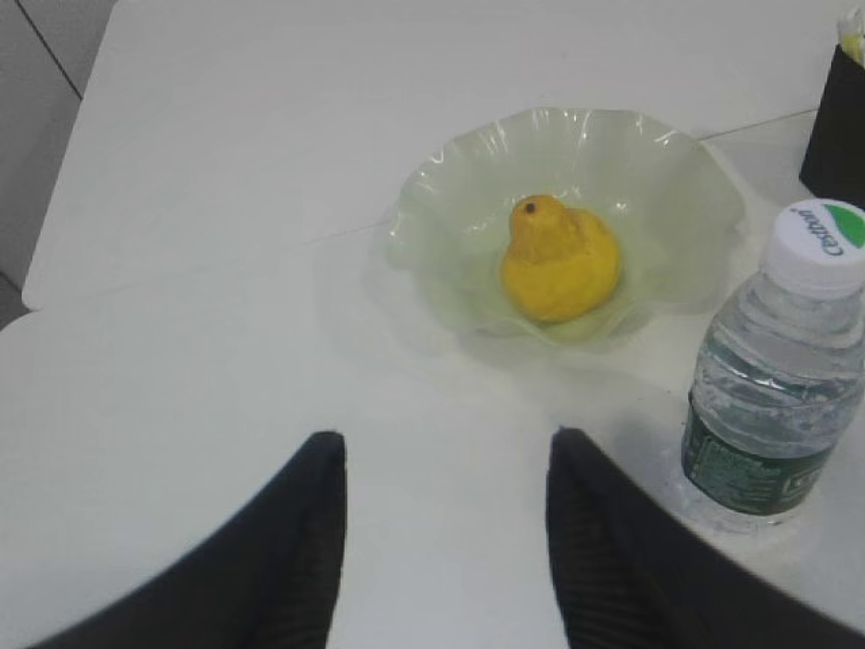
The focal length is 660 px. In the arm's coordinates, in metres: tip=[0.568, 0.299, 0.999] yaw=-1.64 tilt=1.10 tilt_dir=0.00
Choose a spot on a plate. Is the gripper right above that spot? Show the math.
Plate: at (677, 176)
Where the gripper would land: below the picture
Error right in the picture ≈ 0.134 m
Error up in the picture ≈ 0.307 m
Picture right, in the arm's axes = (cos(yaw), sin(yaw)) = (cos(-1.64), sin(-1.64)) = (-0.069, -0.998)
Picture up, in the arm's axes = (-sin(yaw), cos(yaw)) = (0.998, -0.069)
Move = error right × picture right + error up × picture up = 0.134 × (-0.069, -0.998) + 0.307 × (0.998, -0.069) = (0.297, -0.155) m
Target = tip + move = (0.568, 0.299) + (0.297, -0.155) = (0.865, 0.144) m
Length of the move = √(0.297² + (-0.155)²) = 0.335 m
Lined up (within 0.02 m)? 0.335 ≥ 0.02, so no
